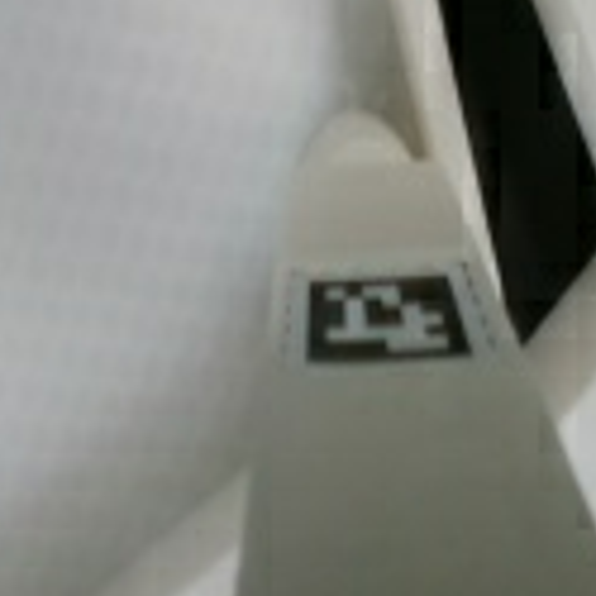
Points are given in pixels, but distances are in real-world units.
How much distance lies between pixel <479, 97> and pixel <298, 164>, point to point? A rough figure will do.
4 cm
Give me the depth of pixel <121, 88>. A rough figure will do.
18 cm
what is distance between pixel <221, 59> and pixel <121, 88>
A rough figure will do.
2 cm
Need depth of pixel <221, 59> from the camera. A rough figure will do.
18 cm
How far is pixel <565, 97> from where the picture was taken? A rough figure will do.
18 cm
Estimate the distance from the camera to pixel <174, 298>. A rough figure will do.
18 cm
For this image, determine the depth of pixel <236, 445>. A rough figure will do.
19 cm
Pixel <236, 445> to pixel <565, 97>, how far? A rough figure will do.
9 cm
